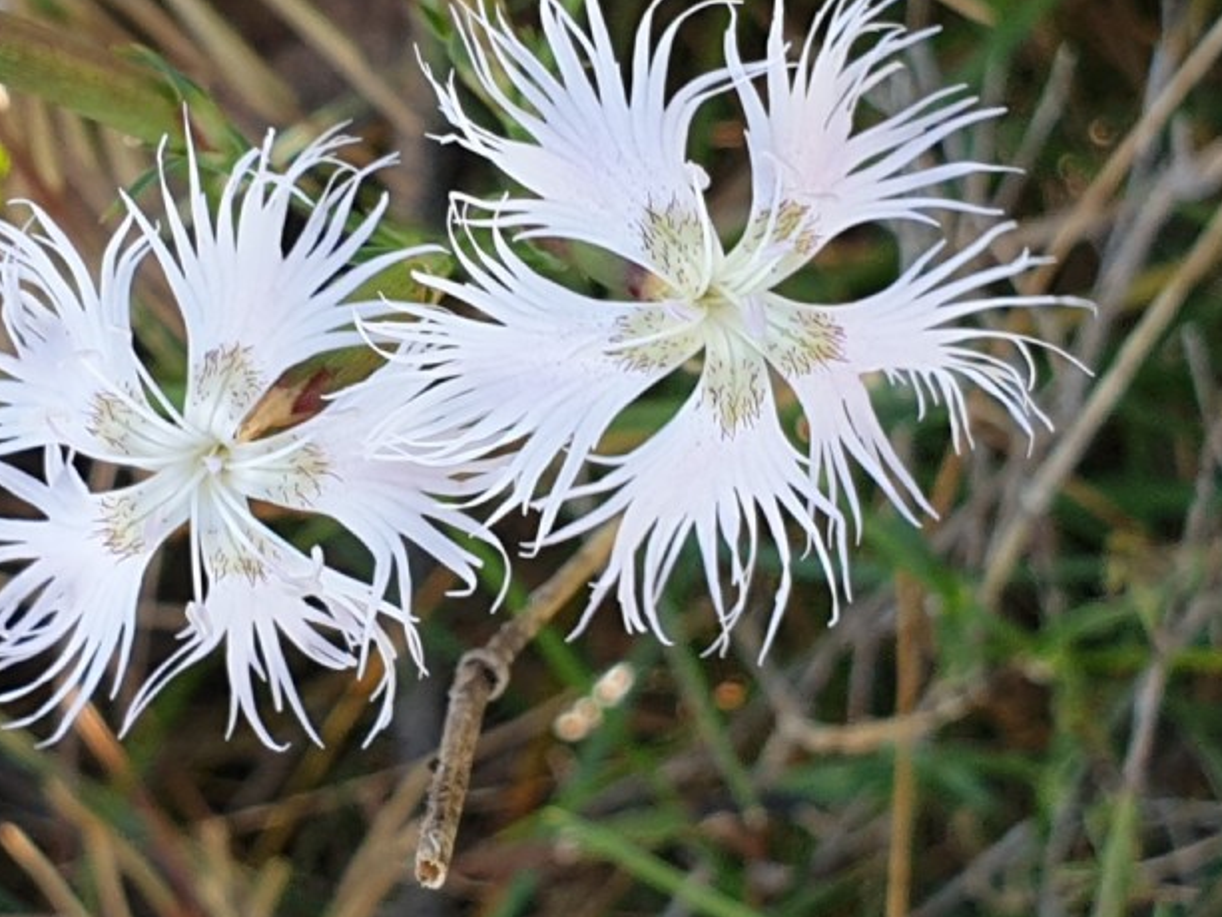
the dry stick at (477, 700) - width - 0.002 m
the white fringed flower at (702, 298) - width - 0.034 m
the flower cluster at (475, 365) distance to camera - 0.133 m
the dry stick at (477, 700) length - 0.022 m
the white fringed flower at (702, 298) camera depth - 0.137 m
